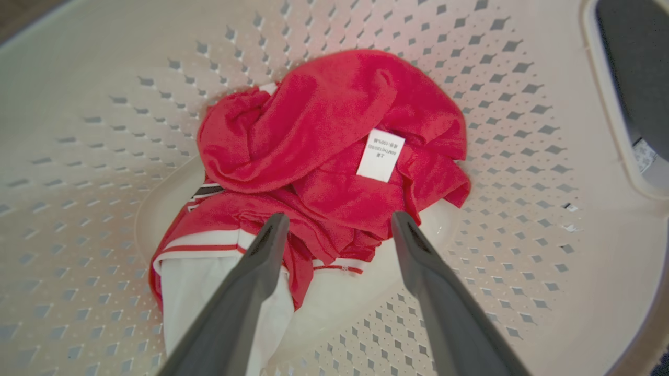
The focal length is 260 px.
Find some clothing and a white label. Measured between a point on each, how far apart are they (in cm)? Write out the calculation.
Clothing: at (324, 119), depth ≈ 15.8 cm
White label: at (380, 154), depth ≈ 17.5 cm
Difference across the image ≈ 4.2 cm
Depth difference = 17.5 − 15.8 = 1.7 cm
Distance = √(difference across the image² + depth difference²) = √(4.2² + 1.7²) = 4.5 cm
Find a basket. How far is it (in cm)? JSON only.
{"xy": [523, 105], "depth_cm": 13.9}
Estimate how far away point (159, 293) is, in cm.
19.2
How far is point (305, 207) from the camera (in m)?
0.171
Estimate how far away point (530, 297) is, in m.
0.158
